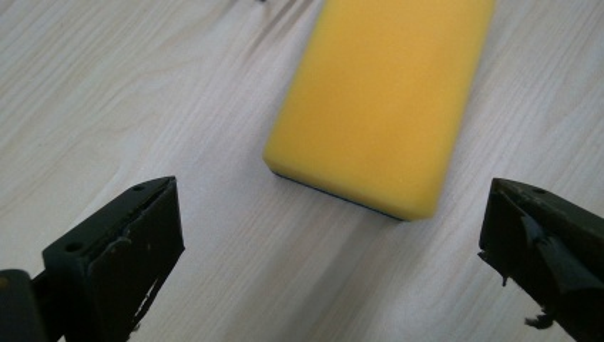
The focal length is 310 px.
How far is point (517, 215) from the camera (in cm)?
7.4
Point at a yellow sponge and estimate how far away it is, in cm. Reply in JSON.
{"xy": [361, 140], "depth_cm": 12.1}
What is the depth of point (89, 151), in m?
0.161
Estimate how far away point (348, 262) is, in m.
0.144
